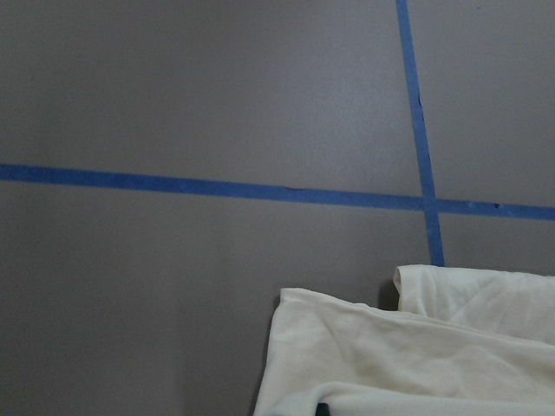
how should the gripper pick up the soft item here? pinch a loose edge gently
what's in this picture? some pale fabric lies on a dark grey surface marked with crossing blue lines.
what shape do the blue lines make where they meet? they make a cross shape.
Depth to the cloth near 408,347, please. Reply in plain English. The distance between the camera and the cloth near 408,347 comes out to 0.232 meters.
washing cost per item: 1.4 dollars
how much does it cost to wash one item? it costs 1.4 dollars per item.
